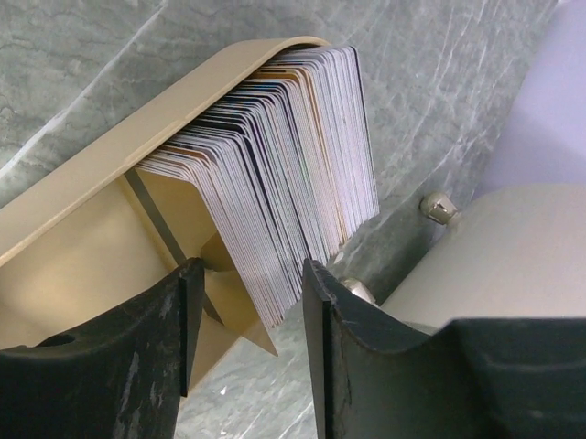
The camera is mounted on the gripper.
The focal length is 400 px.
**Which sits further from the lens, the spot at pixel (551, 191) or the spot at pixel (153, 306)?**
the spot at pixel (551, 191)

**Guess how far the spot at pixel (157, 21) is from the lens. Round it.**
16 cm

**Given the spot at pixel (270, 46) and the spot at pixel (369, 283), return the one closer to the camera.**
the spot at pixel (270, 46)

